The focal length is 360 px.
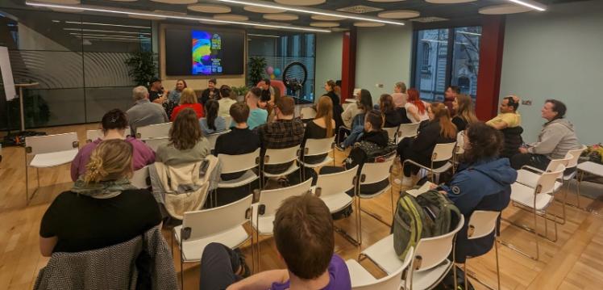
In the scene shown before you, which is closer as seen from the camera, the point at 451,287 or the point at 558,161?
the point at 451,287

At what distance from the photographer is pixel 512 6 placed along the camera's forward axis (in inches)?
235

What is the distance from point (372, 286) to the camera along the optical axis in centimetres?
159

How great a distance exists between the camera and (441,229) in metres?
2.22

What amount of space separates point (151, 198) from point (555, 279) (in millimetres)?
3299

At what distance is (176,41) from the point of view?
10.7 meters

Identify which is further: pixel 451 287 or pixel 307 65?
pixel 307 65

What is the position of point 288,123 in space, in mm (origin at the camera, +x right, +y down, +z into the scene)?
(-153, -250, 4172)

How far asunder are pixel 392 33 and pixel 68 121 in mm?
8938

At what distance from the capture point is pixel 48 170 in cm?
566

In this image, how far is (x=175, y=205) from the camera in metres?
3.04

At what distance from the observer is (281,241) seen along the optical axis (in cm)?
128

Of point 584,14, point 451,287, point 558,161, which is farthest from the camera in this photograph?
point 584,14

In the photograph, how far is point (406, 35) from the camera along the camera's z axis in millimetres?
9633

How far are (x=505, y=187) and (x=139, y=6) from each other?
7.42 m

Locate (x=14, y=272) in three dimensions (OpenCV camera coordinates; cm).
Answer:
(-235, 104, 297)

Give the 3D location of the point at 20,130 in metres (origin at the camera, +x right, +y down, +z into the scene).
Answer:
(-6.34, -0.33, 8.20)

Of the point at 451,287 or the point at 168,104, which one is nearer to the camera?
the point at 451,287

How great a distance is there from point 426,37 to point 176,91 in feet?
21.2

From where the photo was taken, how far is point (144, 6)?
7465 millimetres

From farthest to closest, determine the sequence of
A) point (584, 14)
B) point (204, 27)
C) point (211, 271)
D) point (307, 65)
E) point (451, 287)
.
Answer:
point (307, 65)
point (204, 27)
point (584, 14)
point (451, 287)
point (211, 271)

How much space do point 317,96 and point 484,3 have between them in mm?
7829

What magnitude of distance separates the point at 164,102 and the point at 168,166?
4751 mm
